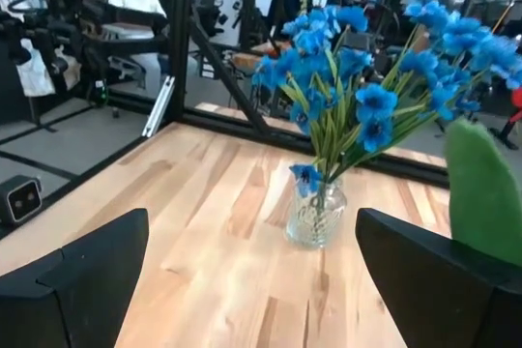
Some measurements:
Q1. Would a 1.3 centimeters slot accommodate the blue flower located at [377, 100] widthwise? Reply YES or NO.
A1. NO

Q2. what is distance of the blue flower located at [377, 100] to the camera
In cm, please.
A2. 27.3 centimeters

